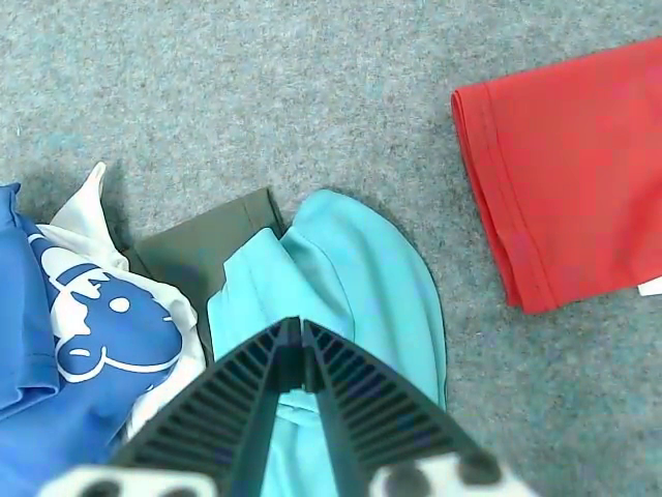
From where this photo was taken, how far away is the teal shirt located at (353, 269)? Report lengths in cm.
27.1 cm
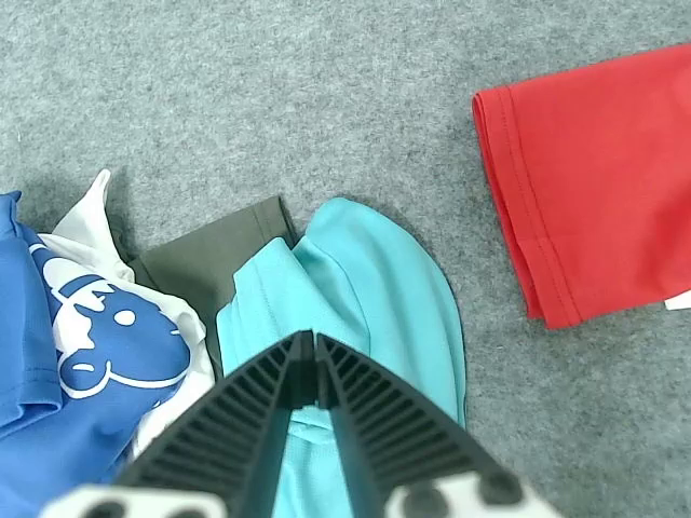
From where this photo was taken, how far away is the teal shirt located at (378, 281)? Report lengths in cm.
27.2 cm
